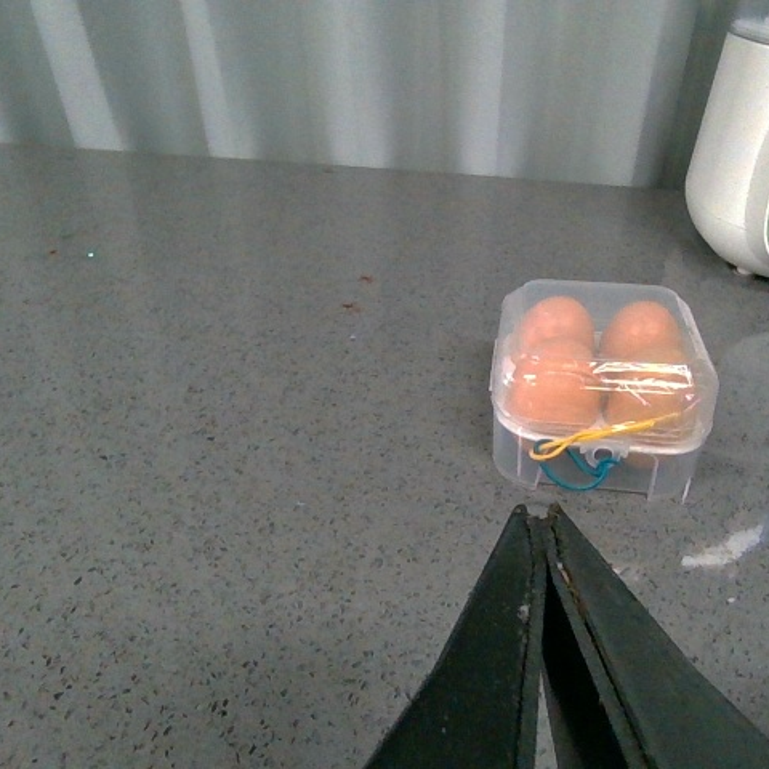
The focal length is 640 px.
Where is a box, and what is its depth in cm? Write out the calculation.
Location: (604, 377)
Edges: (490, 378), (715, 396)
Span in pixels = sqrt((715 - 490)^2 + (396 - 378)^2) = 226 px
True span ≈ 9.9 cm
Depth = focal length * true span / span in pixels = 640 * 9.9 / 226 = 28.0 cm
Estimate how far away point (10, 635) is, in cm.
22.5
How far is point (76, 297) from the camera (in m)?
0.43
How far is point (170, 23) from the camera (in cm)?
65.4
